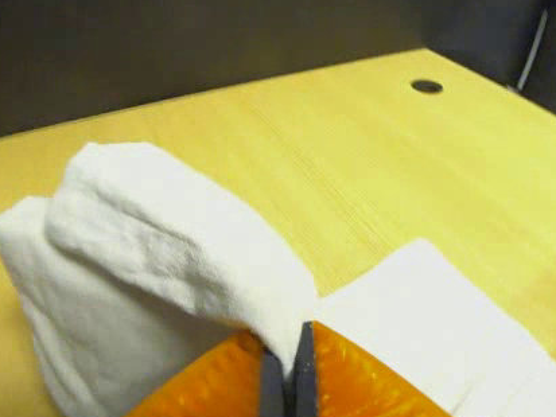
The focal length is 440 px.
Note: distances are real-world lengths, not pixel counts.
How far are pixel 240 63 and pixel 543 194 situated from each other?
1.339 feet

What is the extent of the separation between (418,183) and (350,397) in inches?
13.64

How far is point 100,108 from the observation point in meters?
0.514

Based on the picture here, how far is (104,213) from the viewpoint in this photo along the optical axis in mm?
136

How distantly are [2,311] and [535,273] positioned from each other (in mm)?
455

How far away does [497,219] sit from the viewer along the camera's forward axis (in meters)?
0.369

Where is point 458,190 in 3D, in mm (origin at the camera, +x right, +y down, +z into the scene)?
(179, -15, 403)

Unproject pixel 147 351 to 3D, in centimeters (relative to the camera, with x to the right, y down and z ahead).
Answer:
(-4.6, 5.9, 14.1)

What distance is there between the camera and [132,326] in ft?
0.467

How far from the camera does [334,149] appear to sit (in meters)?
0.449

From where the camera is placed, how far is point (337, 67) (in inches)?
23.78

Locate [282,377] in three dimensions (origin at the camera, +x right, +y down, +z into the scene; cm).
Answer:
(0.1, 5.2, 10.7)

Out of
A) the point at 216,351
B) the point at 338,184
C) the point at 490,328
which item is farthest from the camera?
the point at 338,184

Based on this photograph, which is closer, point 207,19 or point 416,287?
point 416,287

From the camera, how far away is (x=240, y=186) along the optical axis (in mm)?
405

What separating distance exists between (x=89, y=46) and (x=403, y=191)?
1.308 feet

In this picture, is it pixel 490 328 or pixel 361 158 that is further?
pixel 361 158

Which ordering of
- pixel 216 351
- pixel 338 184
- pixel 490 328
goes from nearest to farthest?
pixel 216 351 → pixel 490 328 → pixel 338 184

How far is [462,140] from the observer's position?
1.554 feet

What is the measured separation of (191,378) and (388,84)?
56.7 centimetres

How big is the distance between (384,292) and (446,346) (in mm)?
67

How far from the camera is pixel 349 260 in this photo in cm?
33.9

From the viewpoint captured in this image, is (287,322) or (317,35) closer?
(287,322)
